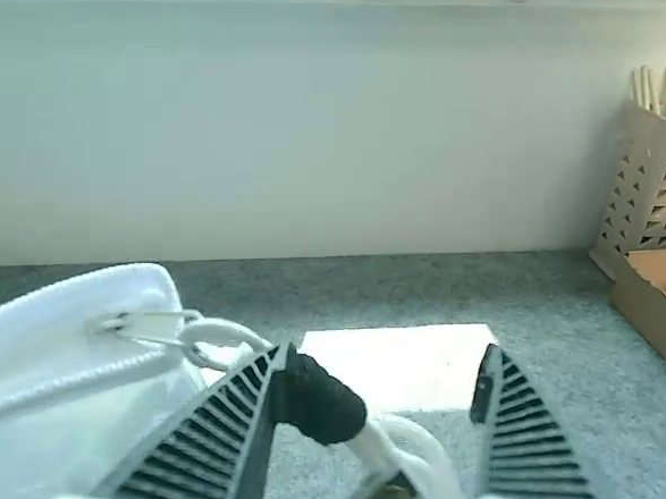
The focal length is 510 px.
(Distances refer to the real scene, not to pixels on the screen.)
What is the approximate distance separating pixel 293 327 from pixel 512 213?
25.6 cm

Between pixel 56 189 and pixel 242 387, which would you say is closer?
pixel 242 387

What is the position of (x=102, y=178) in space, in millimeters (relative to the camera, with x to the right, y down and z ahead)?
(-211, -65, 473)

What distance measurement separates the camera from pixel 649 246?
0.46 meters

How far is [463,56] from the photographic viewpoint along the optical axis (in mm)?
441

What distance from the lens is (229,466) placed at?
89 millimetres

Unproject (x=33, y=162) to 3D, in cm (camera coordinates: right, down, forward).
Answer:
(-26.6, -7.7, 46.1)

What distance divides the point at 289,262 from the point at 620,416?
1.023ft

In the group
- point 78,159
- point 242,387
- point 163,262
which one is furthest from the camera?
point 163,262

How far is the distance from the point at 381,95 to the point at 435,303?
191 mm

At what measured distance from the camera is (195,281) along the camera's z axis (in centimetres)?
48.9

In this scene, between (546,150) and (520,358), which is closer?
(520,358)

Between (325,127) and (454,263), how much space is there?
0.617 feet

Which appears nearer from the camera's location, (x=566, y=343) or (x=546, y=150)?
(x=566, y=343)

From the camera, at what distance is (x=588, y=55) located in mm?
448

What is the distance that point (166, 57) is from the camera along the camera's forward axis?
0.42 meters

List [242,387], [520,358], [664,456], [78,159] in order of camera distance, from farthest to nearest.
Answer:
[78,159] → [520,358] → [664,456] → [242,387]

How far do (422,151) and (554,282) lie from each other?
0.18 m

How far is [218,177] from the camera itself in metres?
0.48

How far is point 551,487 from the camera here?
82 mm

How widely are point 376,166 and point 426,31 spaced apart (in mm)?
123

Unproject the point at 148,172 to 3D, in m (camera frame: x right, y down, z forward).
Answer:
(-0.170, -0.070, 0.474)

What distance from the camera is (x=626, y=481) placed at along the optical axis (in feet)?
1.00
